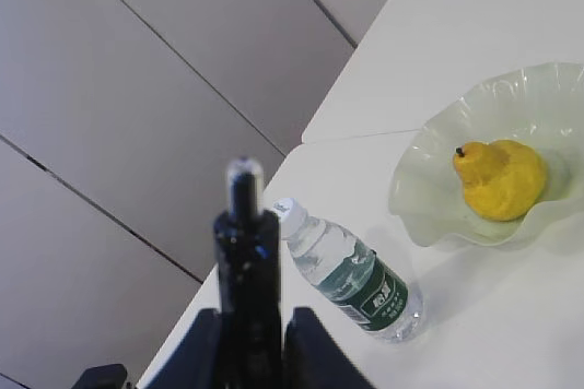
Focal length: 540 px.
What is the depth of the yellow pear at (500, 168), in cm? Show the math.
Actual span ~ 7.3 cm
Edge pixels: (500, 140), (500, 221)
Span in pixels = 221 - 140 = 81 px
Depth = focal length * actual span / span in pixels = 540 * 7.3 / 81 = 48.7 cm
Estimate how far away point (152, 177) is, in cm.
115.8
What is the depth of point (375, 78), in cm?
88.8
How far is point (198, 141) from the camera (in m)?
1.202
